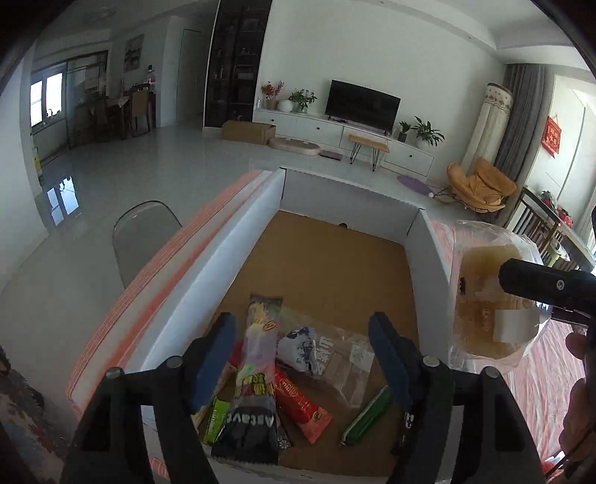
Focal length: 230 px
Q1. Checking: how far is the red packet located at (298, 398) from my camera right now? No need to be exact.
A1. 18 cm.

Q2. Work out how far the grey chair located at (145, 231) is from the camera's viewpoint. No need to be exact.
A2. 53 cm.

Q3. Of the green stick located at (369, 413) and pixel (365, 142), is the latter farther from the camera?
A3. Yes.

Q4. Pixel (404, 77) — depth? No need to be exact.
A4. 191 cm.

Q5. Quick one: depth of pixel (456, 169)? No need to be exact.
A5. 178 cm.

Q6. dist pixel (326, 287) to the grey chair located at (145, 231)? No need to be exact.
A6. 53 cm.

